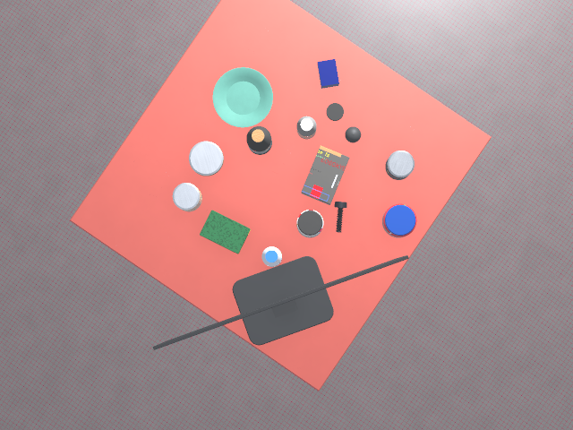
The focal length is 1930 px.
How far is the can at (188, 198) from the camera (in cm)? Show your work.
True size ≈ 7.1 cm
Edge pixels: (176, 186), (197, 207)
Size in pixels = √((197 - 176)² + (207 - 186)²) = 30 px
Depth = focal length · true size / size in pixels = 1930 · 7.1 / 30 = 456.8 cm
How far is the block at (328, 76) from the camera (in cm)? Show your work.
True size ≈ 6.4 cm
Edge pixels: (326, 60), (330, 86)
Size in pixels = √((330 - 326)² + (86 - 60)²) = 26 px
Depth = focal length · true size / size in pixels = 1930 · 6.4 / 26 = 475.1 cm
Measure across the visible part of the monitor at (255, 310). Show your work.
True size ≈ 59.5 cm
Edge pixels: (153, 347), (407, 256)
Size in pixels = √((407 - 153)² + (347 - 256)²) = 270 px
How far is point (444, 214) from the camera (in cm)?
558.2
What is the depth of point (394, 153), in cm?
465.8
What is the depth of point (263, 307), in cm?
425.7
